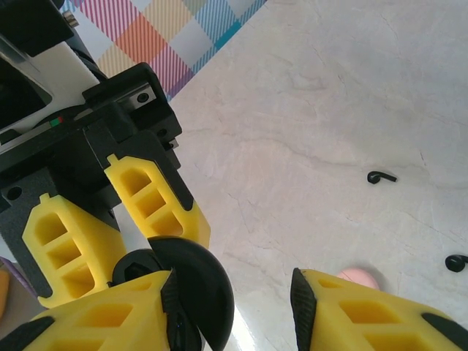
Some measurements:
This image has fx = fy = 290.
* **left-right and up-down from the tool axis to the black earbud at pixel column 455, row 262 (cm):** right 22.2, then down 13.0
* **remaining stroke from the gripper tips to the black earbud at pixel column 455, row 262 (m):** 0.150
